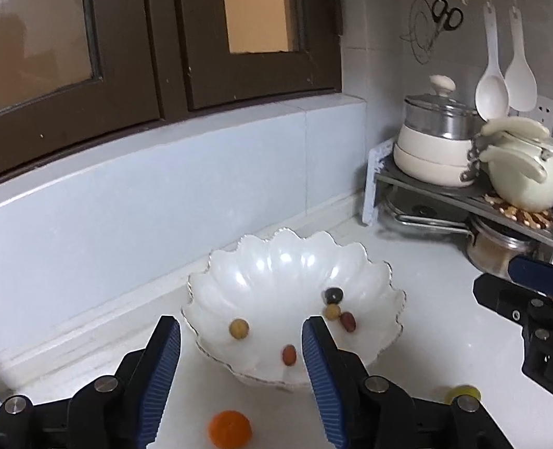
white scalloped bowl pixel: (286, 264)
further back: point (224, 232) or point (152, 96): point (224, 232)
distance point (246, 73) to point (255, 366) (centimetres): 43
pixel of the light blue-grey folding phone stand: Light blue-grey folding phone stand not visible
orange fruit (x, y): (229, 431)
